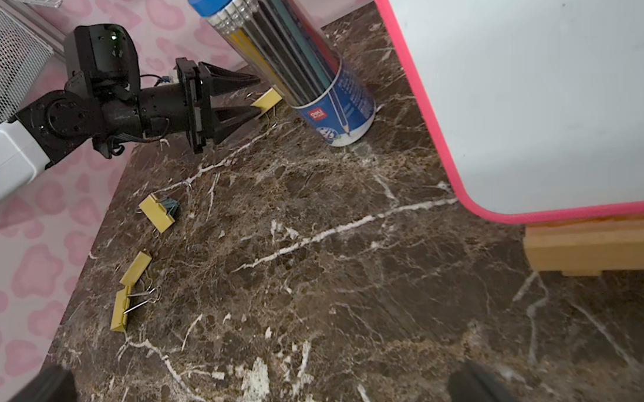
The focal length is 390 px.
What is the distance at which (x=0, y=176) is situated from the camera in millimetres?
307

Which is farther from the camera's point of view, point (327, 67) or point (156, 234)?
point (156, 234)

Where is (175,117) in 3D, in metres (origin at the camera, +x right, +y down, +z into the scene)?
(-0.177, -0.093, 0.443)

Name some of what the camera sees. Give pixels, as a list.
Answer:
- yellow binder clip (267, 100)

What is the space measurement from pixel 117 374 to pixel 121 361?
1.5cm

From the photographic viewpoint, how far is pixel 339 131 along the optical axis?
404 mm

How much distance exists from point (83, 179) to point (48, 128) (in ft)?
1.437

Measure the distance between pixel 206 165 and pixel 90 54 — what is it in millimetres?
225

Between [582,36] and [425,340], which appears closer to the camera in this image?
[582,36]

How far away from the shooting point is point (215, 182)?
0.538 metres

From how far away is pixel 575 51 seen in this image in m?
0.185

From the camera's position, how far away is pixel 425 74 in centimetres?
21.1

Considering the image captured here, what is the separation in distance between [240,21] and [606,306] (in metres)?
0.290

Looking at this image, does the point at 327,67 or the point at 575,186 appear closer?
the point at 575,186

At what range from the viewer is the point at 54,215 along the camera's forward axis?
674 mm

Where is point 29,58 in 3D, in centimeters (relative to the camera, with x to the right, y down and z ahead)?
(-48.3, -21.8, 56.2)

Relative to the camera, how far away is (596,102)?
195 mm

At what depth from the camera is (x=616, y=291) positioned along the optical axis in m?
0.257
